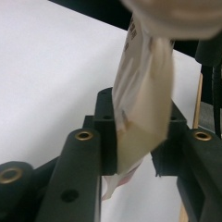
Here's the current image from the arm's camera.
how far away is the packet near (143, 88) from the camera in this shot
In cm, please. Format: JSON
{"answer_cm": 7.7}

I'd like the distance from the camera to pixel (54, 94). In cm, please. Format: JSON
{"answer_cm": 27.4}

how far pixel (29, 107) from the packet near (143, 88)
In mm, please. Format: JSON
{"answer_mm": 201}

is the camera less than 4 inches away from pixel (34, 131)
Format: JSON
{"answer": false}

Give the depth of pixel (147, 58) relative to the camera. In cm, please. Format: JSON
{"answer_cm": 7.7}

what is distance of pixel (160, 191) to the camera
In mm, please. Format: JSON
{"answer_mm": 202}

